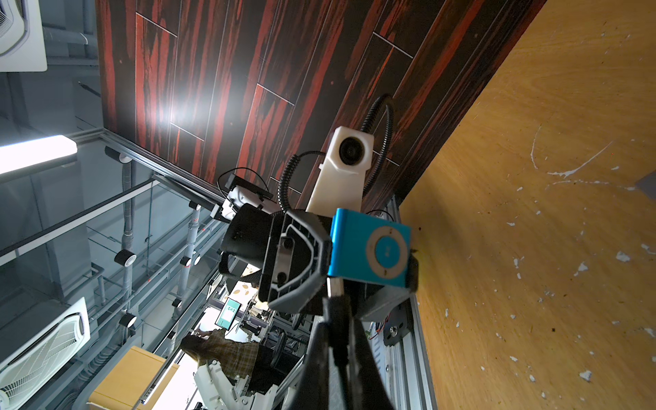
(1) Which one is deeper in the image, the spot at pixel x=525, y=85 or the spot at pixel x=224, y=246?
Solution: The spot at pixel x=525, y=85
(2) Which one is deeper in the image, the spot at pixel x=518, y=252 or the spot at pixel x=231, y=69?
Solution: The spot at pixel x=231, y=69
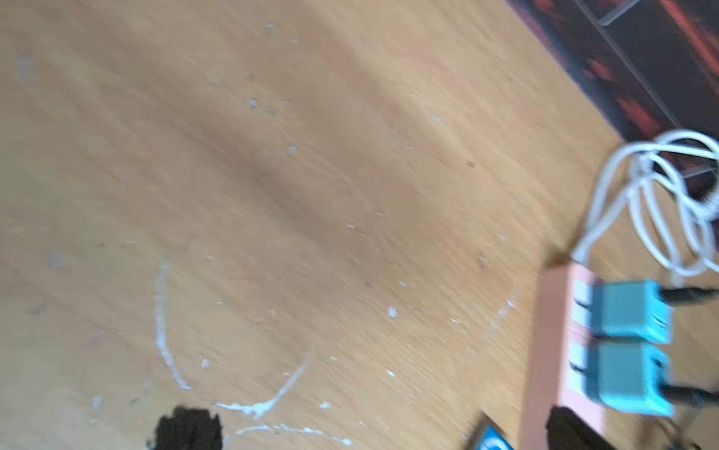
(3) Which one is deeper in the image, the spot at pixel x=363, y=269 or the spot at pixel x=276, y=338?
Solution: The spot at pixel x=363, y=269
